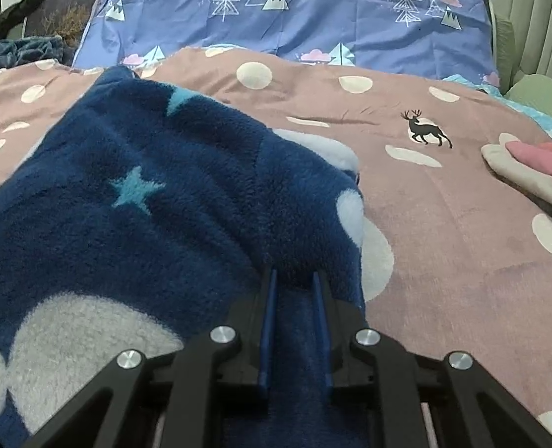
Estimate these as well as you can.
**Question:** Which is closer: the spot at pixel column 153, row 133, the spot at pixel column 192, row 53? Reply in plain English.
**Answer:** The spot at pixel column 153, row 133, by the look of it.

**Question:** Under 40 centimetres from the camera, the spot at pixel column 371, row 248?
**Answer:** yes

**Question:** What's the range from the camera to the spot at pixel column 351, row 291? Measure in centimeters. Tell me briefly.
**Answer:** Maybe 11 centimetres.

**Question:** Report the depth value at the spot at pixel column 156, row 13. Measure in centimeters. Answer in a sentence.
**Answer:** It's 81 centimetres away.

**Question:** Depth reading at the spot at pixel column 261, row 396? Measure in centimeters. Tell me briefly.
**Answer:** 7 centimetres, roughly.

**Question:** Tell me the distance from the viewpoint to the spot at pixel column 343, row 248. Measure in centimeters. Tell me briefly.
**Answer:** 12 centimetres, roughly.

